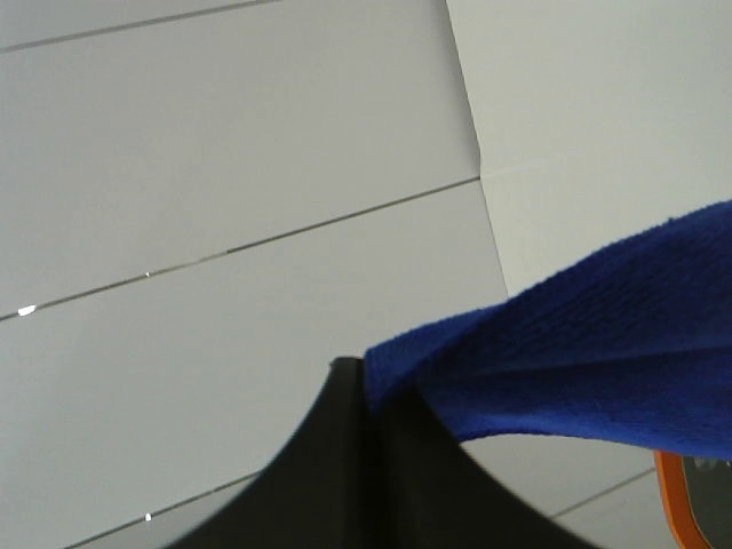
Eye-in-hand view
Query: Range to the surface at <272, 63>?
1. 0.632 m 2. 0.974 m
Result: 2. 0.974 m
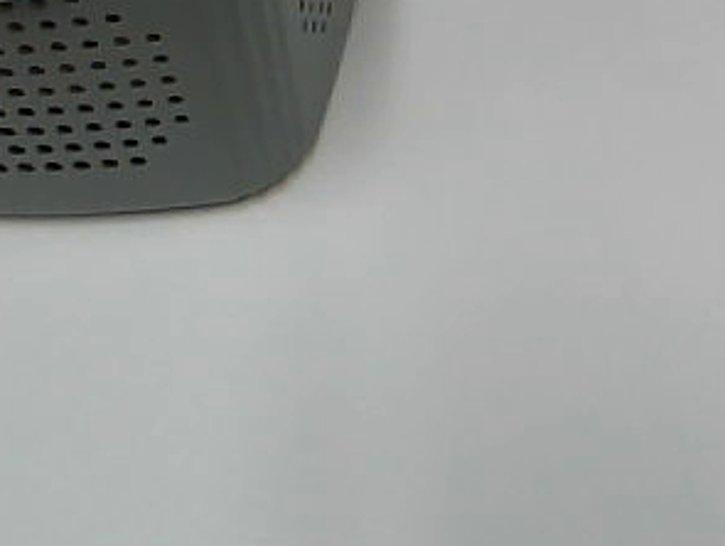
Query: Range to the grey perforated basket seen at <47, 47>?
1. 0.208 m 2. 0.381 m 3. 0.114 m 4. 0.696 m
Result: 2. 0.381 m
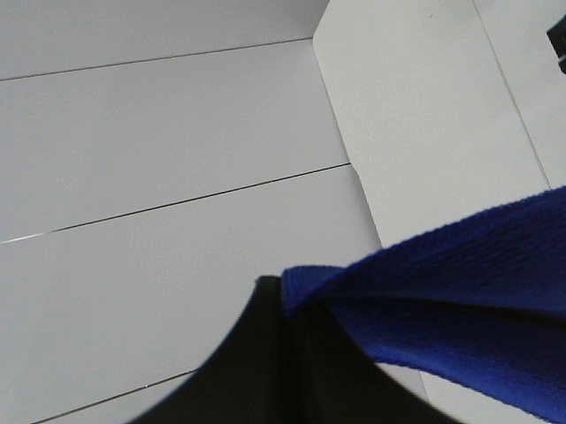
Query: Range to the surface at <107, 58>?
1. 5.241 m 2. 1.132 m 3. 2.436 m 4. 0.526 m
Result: 2. 1.132 m
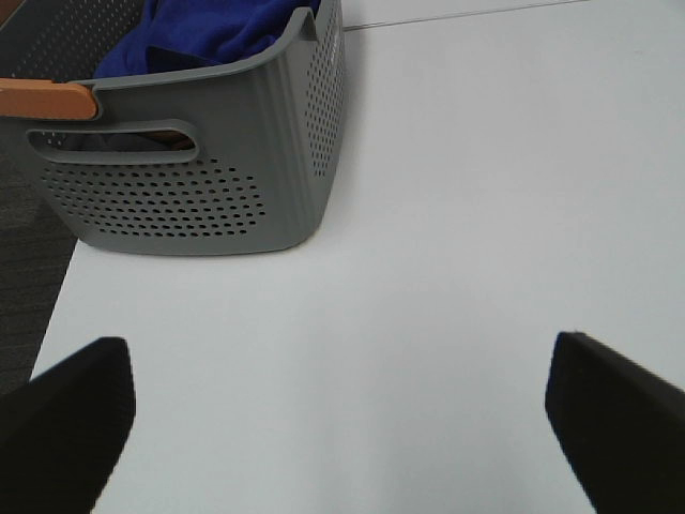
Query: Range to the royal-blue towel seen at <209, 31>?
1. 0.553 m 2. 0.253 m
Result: 1. 0.553 m
